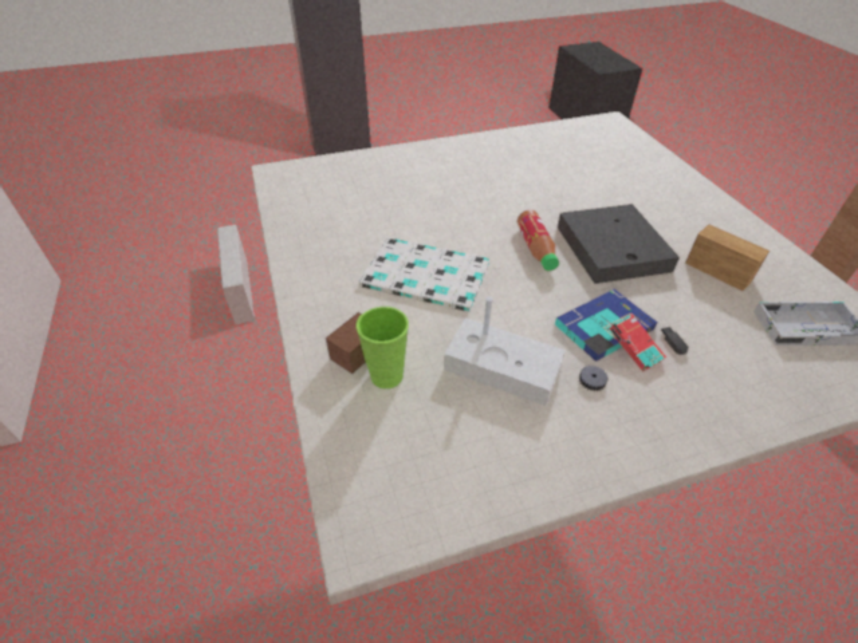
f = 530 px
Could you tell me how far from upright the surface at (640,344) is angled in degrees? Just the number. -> 72
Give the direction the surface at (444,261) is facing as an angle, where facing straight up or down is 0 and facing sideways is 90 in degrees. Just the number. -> 0
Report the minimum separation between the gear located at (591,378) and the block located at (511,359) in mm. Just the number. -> 28
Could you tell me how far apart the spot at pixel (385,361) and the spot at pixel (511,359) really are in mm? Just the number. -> 182
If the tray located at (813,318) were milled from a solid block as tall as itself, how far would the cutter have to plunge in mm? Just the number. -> 19
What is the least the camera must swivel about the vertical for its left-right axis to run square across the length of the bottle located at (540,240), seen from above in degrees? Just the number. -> 10
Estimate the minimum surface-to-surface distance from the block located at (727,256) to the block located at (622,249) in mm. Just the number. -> 33
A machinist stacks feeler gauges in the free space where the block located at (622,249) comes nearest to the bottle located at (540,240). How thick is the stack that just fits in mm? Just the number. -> 39
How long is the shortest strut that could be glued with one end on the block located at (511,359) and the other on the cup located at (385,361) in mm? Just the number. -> 56
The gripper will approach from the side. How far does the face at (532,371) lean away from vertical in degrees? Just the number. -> 90
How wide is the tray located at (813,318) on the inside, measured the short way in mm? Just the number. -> 71
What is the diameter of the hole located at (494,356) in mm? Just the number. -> 38
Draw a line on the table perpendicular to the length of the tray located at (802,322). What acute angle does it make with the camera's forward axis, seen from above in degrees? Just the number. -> 1
